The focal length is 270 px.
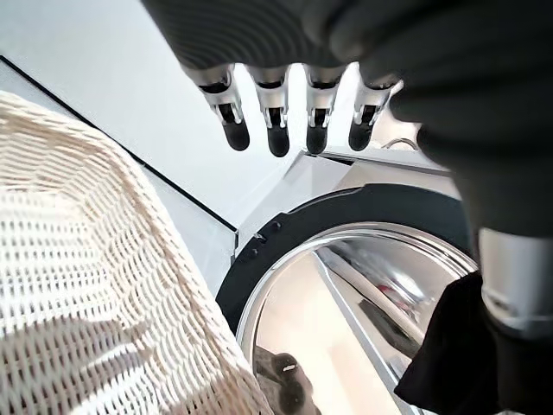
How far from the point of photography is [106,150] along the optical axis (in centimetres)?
24.0

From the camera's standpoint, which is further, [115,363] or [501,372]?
[115,363]

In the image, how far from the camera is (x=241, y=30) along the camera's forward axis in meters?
0.067

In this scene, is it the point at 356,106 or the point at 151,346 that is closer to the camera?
the point at 356,106

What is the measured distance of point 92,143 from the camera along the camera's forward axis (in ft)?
0.759

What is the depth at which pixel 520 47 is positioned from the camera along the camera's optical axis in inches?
1.68

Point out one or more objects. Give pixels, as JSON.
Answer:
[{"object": "open door", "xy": [346, 294]}]

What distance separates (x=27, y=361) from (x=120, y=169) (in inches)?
6.27

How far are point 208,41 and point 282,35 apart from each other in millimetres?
20

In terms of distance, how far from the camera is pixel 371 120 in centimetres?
15.1

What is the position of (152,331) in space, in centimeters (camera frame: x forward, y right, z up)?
(22.4, -10.7, -8.9)

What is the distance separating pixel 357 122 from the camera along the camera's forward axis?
157mm

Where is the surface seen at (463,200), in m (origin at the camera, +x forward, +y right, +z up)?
(0.075, 0.050, 0.006)

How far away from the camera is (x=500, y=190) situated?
61mm

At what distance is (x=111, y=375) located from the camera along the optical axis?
0.623 ft

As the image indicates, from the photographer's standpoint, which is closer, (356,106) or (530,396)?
(530,396)

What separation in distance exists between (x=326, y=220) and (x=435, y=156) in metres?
0.310

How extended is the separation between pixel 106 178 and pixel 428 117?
0.271 metres
